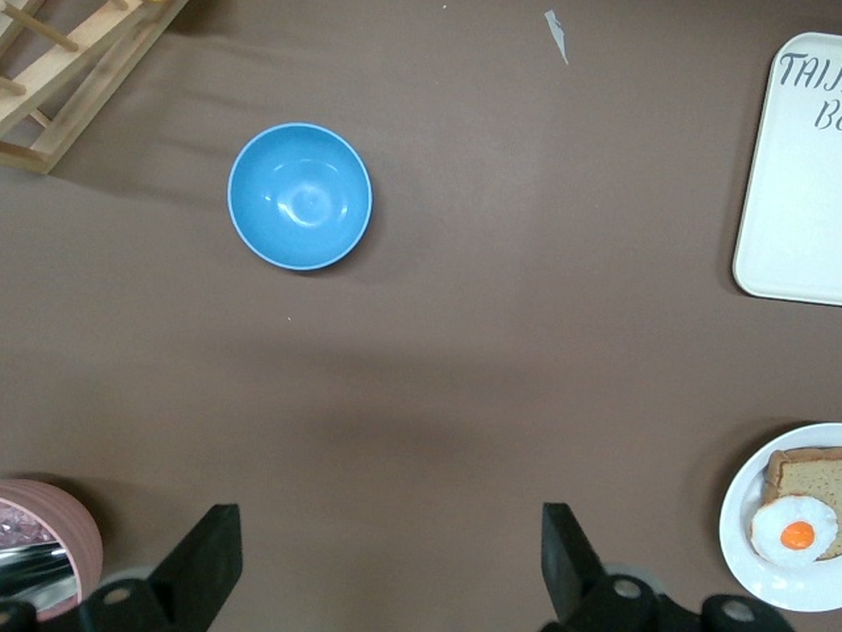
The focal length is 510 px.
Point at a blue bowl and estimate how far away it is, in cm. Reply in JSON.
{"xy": [299, 184], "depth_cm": 50.9}
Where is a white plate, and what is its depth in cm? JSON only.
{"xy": [811, 589], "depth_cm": 58.3}
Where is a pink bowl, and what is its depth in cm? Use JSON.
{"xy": [48, 503], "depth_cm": 50.1}
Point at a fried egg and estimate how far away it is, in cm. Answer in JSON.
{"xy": [793, 529], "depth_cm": 55.1}
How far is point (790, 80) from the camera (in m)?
0.517
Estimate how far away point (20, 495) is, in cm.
49.1
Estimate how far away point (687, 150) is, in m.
0.526
